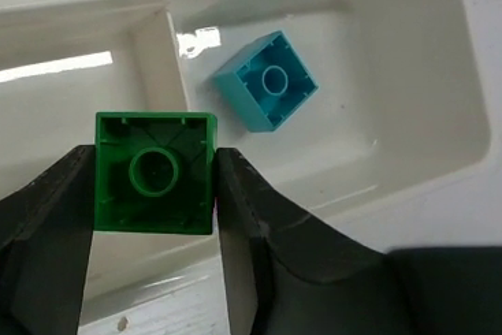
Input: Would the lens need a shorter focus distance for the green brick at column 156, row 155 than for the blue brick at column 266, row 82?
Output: Yes
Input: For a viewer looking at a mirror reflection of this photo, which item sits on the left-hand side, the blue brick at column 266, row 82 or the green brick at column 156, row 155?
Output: The blue brick
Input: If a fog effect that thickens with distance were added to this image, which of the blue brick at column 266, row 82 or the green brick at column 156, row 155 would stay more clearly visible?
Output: The green brick
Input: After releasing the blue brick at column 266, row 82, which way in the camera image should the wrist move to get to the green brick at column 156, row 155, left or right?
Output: Left
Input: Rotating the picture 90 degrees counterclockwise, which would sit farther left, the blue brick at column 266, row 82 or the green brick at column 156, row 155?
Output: The blue brick
